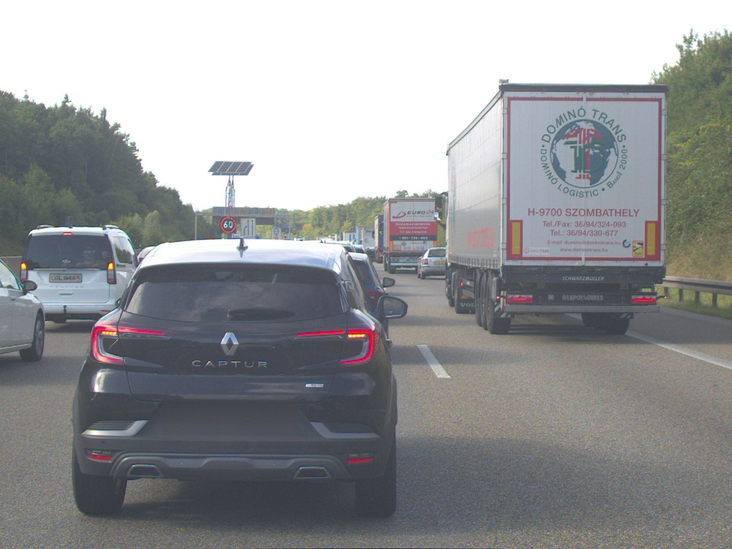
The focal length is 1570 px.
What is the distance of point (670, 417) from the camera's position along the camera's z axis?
558 inches

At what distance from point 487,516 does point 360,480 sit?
127 cm

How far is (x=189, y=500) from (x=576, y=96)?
16425 millimetres

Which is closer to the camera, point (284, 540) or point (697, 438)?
point (284, 540)

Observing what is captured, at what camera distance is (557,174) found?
23.9m

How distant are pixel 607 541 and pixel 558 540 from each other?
0.83ft

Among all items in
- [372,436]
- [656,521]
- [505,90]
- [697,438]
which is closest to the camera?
[372,436]

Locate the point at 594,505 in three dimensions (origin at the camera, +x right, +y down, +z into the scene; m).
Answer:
(1.37, 1.37, 9.38)

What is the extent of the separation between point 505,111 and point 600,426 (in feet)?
37.0

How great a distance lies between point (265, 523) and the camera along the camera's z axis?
27.5 feet

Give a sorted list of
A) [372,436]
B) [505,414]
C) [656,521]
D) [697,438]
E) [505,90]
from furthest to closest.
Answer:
[505,90] > [505,414] > [697,438] > [656,521] > [372,436]

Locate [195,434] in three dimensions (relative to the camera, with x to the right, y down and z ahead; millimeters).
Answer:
(-878, 816, 8059)

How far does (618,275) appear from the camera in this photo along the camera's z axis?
23930mm

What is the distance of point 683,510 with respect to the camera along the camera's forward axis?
30.2 ft

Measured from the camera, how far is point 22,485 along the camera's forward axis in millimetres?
10020

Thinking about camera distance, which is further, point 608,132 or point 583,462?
point 608,132

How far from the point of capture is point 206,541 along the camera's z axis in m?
8.21

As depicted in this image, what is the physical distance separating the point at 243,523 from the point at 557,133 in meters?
16.2

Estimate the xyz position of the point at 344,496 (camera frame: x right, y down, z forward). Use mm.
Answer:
(-119, 1220, 8686)

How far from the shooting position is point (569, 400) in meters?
15.7

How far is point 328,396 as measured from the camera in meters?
8.05

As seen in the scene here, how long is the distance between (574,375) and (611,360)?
2345 mm

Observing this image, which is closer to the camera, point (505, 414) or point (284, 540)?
point (284, 540)
